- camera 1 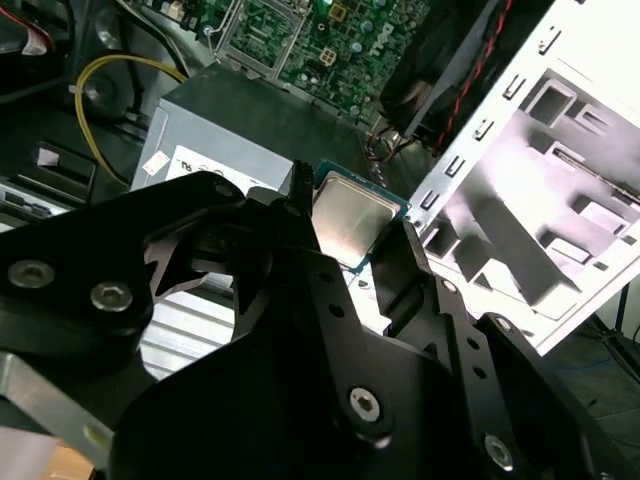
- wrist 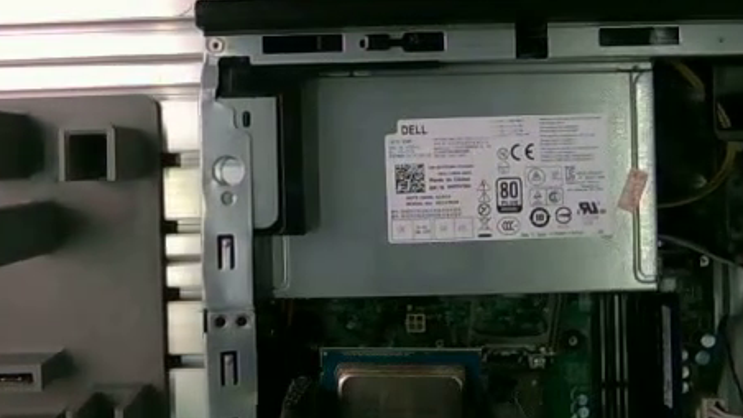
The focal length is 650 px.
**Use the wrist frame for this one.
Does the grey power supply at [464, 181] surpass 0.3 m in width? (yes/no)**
No

